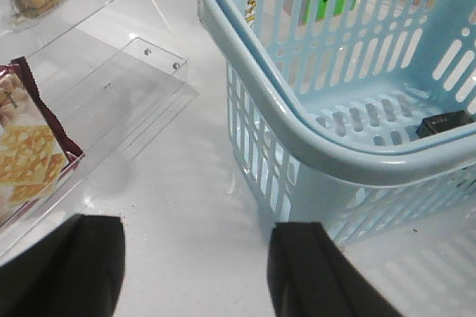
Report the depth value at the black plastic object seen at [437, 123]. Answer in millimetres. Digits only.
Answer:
453
